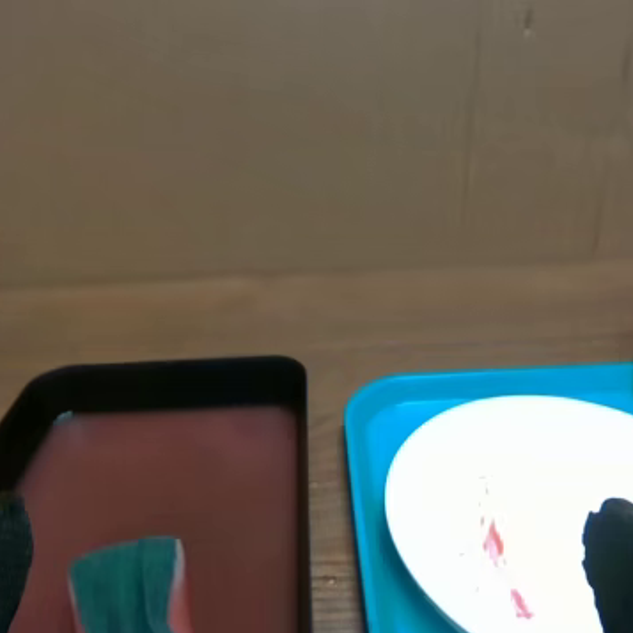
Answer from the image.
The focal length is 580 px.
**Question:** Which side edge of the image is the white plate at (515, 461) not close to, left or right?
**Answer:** Left.

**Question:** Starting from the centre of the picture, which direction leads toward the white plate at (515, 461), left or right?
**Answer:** Right.

